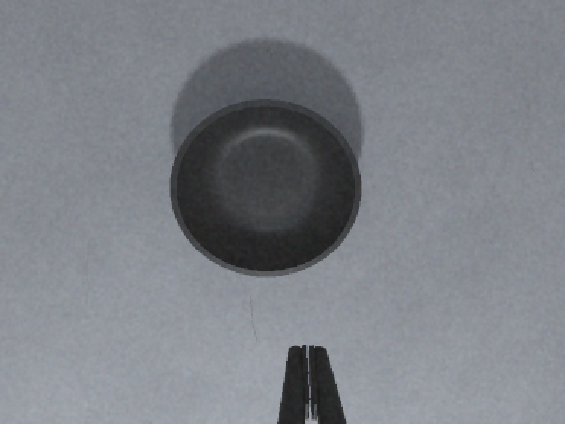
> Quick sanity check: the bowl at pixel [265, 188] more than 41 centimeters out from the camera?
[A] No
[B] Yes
[A]
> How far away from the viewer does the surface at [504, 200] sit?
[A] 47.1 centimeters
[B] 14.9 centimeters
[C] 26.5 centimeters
[C]
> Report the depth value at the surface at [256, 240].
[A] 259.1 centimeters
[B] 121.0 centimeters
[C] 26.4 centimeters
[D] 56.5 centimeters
[C]
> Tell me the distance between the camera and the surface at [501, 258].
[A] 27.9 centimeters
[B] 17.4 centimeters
[A]
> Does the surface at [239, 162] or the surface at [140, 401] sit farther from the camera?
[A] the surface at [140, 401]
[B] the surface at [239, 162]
[A]
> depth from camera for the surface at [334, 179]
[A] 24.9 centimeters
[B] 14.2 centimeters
[A]
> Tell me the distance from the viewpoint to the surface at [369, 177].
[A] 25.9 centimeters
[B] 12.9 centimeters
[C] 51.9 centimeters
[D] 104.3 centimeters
[A]
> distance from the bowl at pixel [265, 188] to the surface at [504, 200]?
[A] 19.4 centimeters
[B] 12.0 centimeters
[B]
